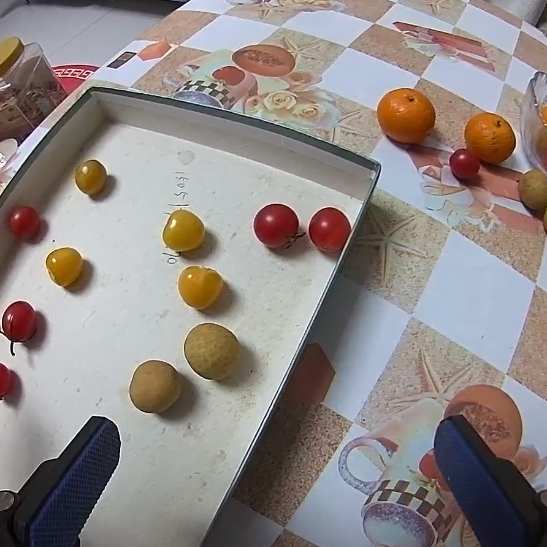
A straight line from the yellow cherry tomato at (184, 230) to the red cherry tomato at (276, 221) would be 47 millimeters long.
In reality, the red cherry tomato at (276, 221) is 23 millimeters wide.
